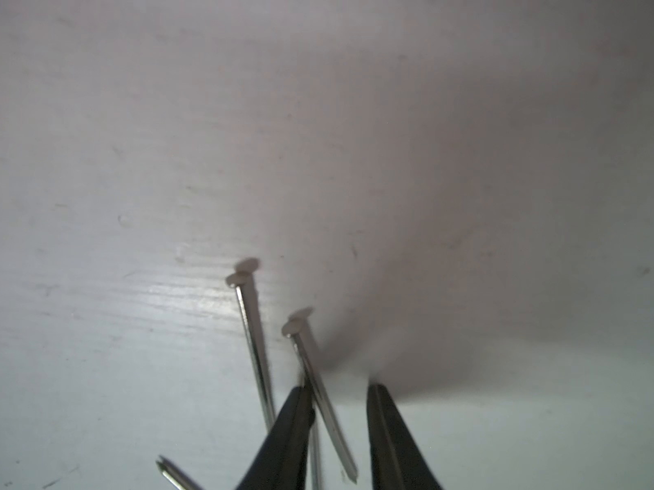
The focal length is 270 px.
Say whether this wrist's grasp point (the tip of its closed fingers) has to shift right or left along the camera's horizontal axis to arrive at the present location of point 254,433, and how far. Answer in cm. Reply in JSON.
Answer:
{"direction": "left", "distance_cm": 3.1}

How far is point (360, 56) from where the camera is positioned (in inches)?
2.50

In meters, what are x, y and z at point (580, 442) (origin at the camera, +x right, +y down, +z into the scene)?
(0.098, 0.071, 0.103)

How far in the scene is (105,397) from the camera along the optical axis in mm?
101

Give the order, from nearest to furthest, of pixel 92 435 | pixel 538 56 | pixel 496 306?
pixel 538 56
pixel 496 306
pixel 92 435

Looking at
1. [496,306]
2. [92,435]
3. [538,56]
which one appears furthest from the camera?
[92,435]

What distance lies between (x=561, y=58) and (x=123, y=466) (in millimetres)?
191

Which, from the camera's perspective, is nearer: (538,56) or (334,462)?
(538,56)

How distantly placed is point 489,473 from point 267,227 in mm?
127

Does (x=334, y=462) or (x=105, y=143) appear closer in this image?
(x=105, y=143)

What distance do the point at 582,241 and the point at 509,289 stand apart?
0.91 inches

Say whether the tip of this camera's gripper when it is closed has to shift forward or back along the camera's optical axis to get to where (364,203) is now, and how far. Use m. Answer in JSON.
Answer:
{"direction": "back", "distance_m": 0.020}

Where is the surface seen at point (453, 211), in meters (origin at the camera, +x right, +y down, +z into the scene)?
(0.035, -0.009, 0.075)

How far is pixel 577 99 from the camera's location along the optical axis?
65 mm

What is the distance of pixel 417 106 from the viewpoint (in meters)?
0.067

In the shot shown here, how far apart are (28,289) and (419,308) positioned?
12.0 cm

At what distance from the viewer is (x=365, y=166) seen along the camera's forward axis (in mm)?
72

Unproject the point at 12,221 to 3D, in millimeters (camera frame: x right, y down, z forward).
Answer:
(-87, -6, 79)

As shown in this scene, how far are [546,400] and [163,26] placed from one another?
0.511 ft

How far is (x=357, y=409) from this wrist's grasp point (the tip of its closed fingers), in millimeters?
11

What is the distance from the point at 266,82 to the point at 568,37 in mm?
71

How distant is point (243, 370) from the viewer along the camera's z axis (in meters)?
0.096

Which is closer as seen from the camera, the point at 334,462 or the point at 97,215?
the point at 97,215

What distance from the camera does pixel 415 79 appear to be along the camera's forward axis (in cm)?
6.5

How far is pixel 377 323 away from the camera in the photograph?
0.289 ft

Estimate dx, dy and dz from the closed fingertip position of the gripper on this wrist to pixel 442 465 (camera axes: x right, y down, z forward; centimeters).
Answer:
(4.2, 3.3, 1.4)

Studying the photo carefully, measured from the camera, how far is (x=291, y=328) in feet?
0.293
